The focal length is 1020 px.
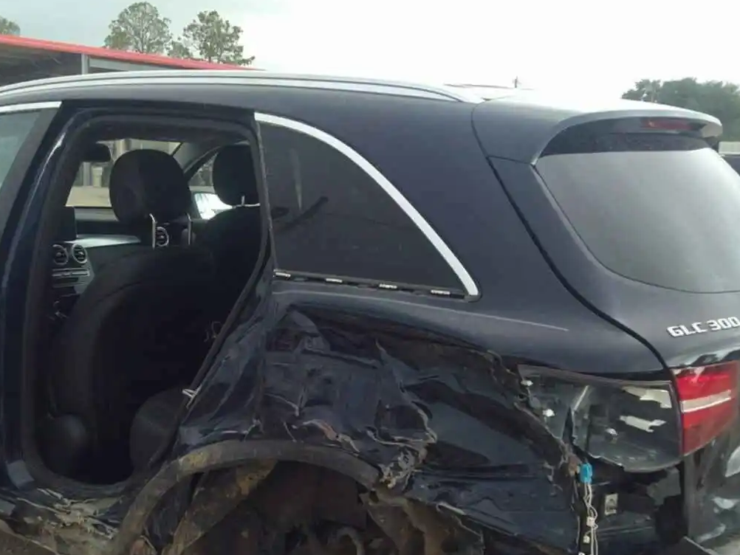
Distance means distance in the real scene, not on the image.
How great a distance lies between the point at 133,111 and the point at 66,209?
0.52m

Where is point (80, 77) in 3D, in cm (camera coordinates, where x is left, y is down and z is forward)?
(106, -74, 374)

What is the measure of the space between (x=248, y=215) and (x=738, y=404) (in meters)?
1.95

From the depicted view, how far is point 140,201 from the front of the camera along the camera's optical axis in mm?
3795

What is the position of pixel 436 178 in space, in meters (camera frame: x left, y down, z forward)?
(-0.16, -0.24, 2.59)

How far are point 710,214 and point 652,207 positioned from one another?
0.86 ft

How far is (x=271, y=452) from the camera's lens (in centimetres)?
255

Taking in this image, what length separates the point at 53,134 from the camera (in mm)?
3414

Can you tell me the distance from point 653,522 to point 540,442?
0.33 m

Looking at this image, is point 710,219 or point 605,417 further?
point 710,219

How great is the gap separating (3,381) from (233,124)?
1.20 metres

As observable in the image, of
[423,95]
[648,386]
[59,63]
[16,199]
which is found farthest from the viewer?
[59,63]

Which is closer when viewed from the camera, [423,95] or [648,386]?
[648,386]

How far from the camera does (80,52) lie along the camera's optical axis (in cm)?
2838

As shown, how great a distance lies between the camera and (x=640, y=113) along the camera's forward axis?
2925 millimetres

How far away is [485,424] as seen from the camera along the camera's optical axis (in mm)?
2294

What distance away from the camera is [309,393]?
99.4 inches

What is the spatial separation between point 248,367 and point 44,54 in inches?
1146

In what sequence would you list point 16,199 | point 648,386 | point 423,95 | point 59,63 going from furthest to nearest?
point 59,63
point 16,199
point 423,95
point 648,386

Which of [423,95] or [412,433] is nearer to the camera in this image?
[412,433]

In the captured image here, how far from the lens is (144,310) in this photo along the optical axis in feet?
11.6

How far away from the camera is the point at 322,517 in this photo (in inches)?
107

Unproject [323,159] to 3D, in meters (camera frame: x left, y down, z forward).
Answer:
(0.13, -0.31, 2.74)
